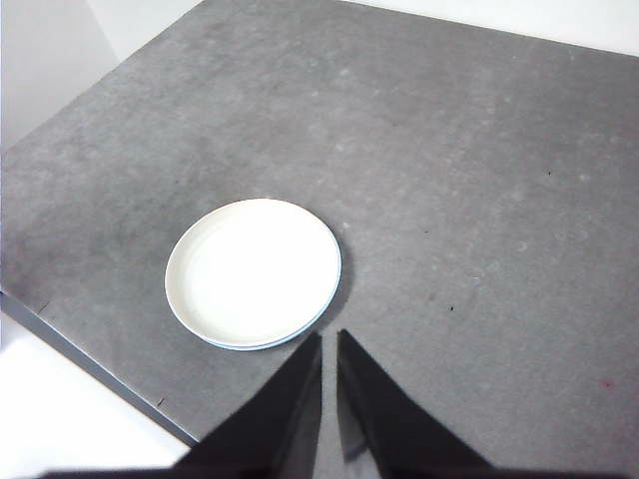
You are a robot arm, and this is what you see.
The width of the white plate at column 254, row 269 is 195 millimeters.
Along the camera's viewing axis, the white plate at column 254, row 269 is 544 millimeters out.
